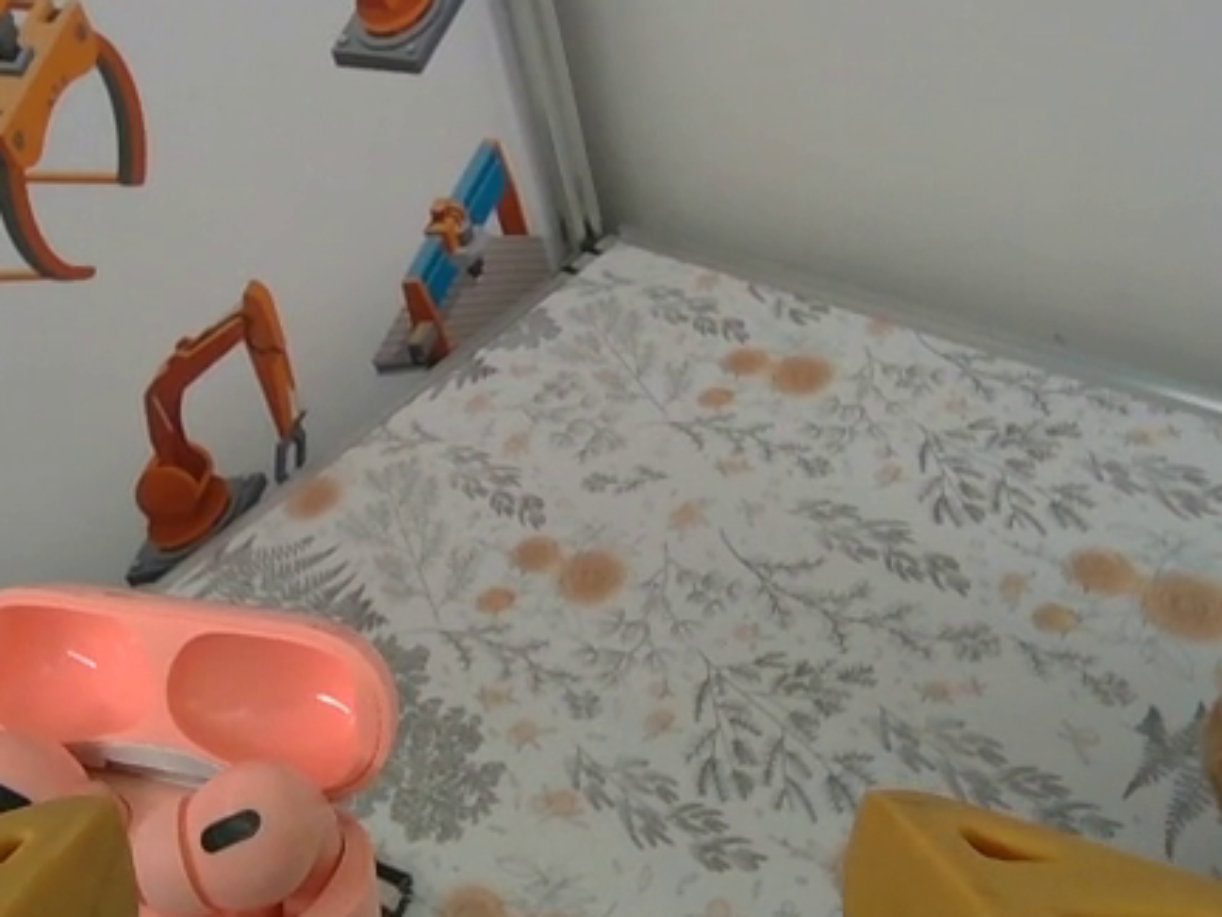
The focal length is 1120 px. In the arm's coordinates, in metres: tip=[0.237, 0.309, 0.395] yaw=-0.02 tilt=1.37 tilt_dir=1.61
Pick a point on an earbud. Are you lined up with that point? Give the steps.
Earbud: at (244, 844)
Spot straight below the gripper: below the image
Error right in the image ~ -0.030 m
Error up in the image ~ 0.014 m
Image right, in the arm's axes = (cos(yaw), sin(yaw)) = (cos(-0.02), sin(-0.02)) = (1.000, -0.020)
Image up, in the arm's axes = (-sin(yaw), cos(yaw)) = (0.020, 1.000)
Move = error right * image right + error up * image up = -0.030 * (1.000, -0.020) + 0.014 * (0.020, 1.000) = (-0.030, 0.015) m
Goal = tip + move = (0.237, 0.309) + (-0.030, 0.015) = (0.207, 0.324) m
Length of the move = sqrt((-0.030)**2 + 0.015**2) = 0.034 m
Lined up (within 0.02 m)? 0.034 >= 0.02, so no
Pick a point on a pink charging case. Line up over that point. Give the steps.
Pink charging case: at (63, 660)
Spot straight below the gripper: below the image
Error right in the image ~ -0.058 m
Error up in the image ~ 0.041 m
Image right, in the arm's axes = (cos(yaw), sin(yaw)) = (cos(-0.02), sin(-0.02)) = (1.000, -0.020)
Image up, in the arm's axes = (-sin(yaw), cos(yaw)) = (0.020, 1.000)
Move = error right * image right + error up * image up = -0.058 * (1.000, -0.020) + 0.041 * (0.020, 1.000) = (-0.057, 0.042) m
Goal = tip + move = (0.237, 0.309) + (-0.057, 0.042) = (0.180, 0.351) m
Length of the move = sqrt((-0.057)**2 + 0.042**2) = 0.071 m
Lined up to begin with (within 0.02 m)? 0.071 >= 0.02, so no
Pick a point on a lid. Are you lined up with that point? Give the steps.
Lid: at (176, 680)
Spot straight below the gripper: below the image
Error right in the image ~ -0.042 m
Error up in the image ~ 0.035 m
Image right, in the arm's axes = (cos(yaw), sin(yaw)) = (cos(-0.02), sin(-0.02)) = (1.000, -0.020)
Image up, in the arm's axes = (-sin(yaw), cos(yaw)) = (0.020, 1.000)
Move = error right * image right + error up * image up = -0.042 * (1.000, -0.020) + 0.035 * (0.020, 1.000) = (-0.041, 0.036) m
Goal = tip + move = (0.237, 0.309) + (-0.041, 0.036) = (0.196, 0.345) m
Length of the move = sqrt((-0.041)**2 + 0.036**2) = 0.055 m
Lined up (within 0.02 m)? 0.055 >= 0.02, so no
